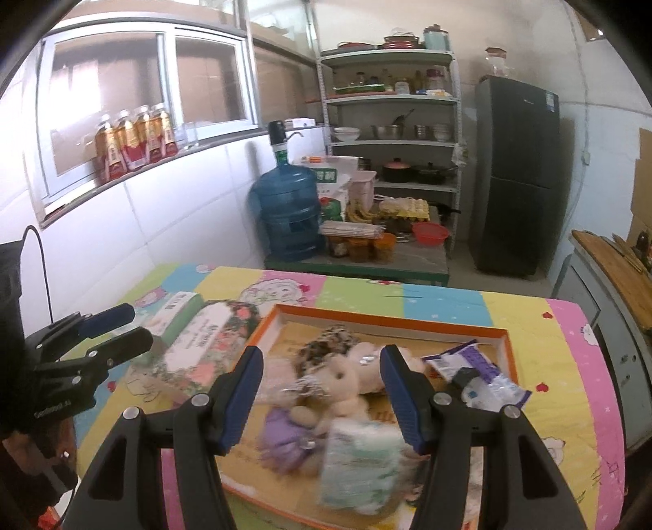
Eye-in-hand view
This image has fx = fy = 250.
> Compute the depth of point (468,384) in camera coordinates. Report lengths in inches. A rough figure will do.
around 7 inches
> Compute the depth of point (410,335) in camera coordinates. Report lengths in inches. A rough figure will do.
around 11 inches
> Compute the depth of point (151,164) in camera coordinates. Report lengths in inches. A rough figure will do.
around 20 inches
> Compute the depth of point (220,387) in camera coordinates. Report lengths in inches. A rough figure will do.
around 3 inches
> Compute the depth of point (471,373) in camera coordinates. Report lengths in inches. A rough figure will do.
around 8 inches
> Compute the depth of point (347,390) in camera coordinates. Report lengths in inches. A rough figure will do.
around 7 inches
